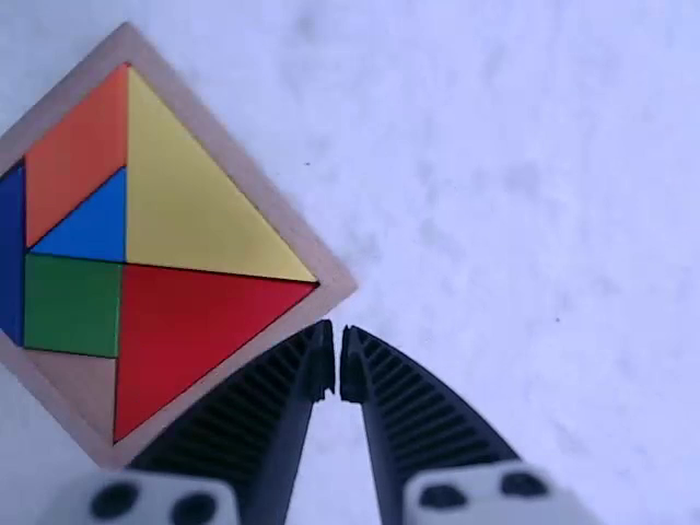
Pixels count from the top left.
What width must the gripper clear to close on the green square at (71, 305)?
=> My estimate is 1.3in.
